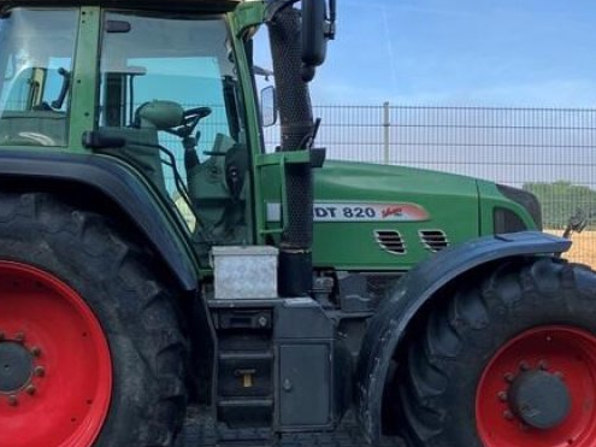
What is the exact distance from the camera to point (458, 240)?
14.7ft

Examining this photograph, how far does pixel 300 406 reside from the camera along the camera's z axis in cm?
359

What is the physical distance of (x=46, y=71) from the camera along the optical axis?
12.5ft

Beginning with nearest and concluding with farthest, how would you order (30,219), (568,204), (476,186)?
(30,219) → (476,186) → (568,204)

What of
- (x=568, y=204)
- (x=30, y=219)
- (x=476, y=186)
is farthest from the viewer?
(x=568, y=204)

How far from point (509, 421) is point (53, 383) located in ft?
6.75

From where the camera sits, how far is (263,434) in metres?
3.80

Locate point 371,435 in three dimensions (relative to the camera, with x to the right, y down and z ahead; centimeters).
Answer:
(31, 91, 351)

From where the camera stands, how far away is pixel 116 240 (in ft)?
10.9

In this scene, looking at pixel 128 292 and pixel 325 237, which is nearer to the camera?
pixel 128 292

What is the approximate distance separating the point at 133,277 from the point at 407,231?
5.62 ft

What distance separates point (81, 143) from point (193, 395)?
1.28m

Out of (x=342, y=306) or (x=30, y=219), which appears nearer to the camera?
(x=30, y=219)

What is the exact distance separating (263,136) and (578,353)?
5.91 ft

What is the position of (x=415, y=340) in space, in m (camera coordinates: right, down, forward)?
(0.53, 0.53, 3.69)

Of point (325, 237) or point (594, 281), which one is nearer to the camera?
point (594, 281)

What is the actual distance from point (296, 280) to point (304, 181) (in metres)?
0.49

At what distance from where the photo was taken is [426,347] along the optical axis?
11.8ft

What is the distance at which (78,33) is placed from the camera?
3.76 m

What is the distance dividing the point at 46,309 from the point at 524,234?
226 centimetres

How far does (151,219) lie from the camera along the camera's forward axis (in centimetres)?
339

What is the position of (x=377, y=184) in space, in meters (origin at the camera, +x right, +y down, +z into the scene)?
(0.43, -0.21, 4.48)

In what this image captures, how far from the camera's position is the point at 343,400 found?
3.76 metres
